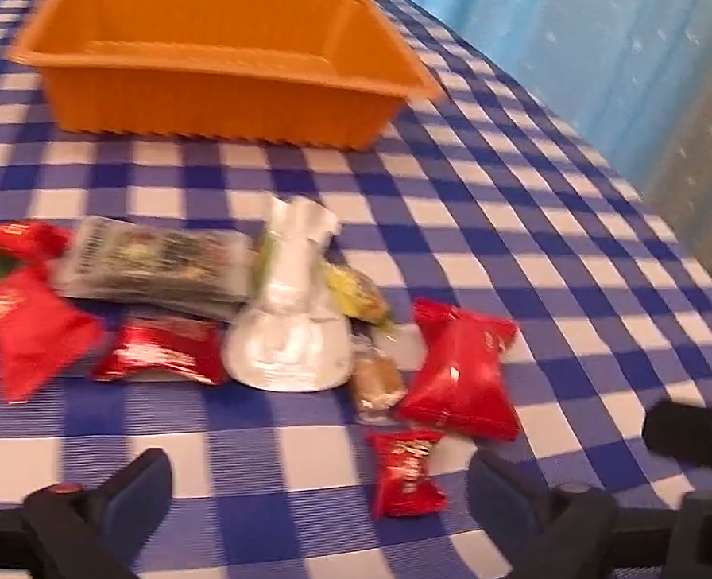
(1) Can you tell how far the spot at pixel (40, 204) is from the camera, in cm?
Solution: 29.1 cm.
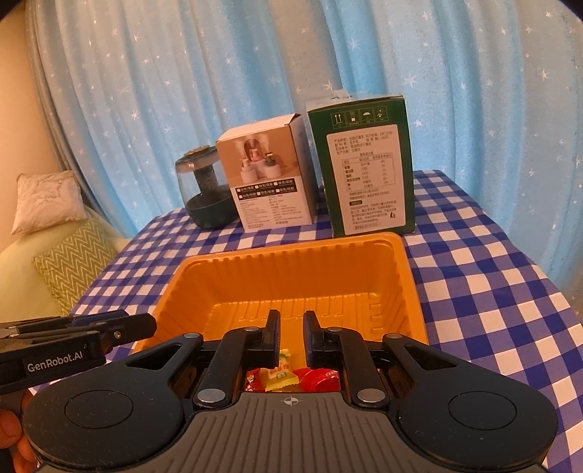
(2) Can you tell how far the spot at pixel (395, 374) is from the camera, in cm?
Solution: 7.2 cm.
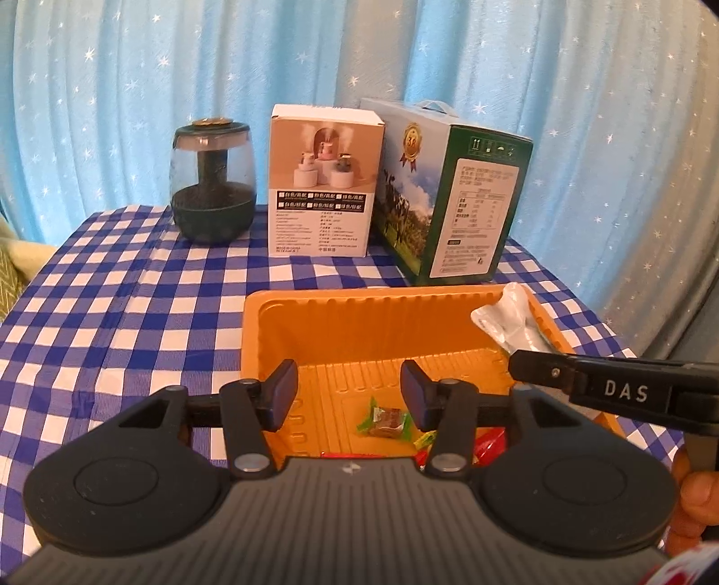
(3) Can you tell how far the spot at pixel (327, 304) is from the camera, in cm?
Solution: 26.8 cm.
